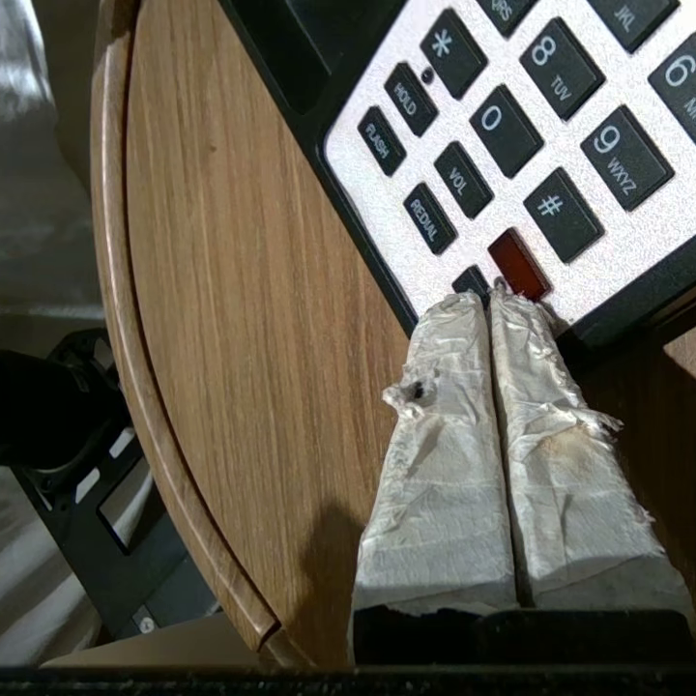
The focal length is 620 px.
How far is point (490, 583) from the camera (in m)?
0.070
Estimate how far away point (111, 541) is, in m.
0.486
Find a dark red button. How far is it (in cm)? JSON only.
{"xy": [520, 272], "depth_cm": 12.1}
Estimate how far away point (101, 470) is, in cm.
51.4
